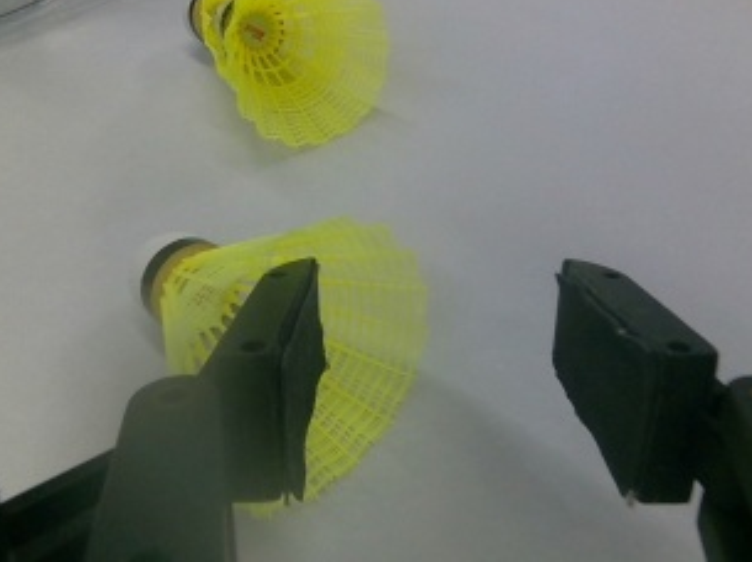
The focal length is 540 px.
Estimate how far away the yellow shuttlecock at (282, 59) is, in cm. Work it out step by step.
Real size ≈ 6.7 cm
Edge pixels: (215, 59), (385, 59)
Size in pixels = 385 - 215 = 170 px
Depth = focal length · real size / size in pixels = 540 · 6.7 / 170 = 21.3 cm
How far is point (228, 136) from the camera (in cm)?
21.6
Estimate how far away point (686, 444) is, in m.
0.072
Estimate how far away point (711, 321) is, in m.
0.151
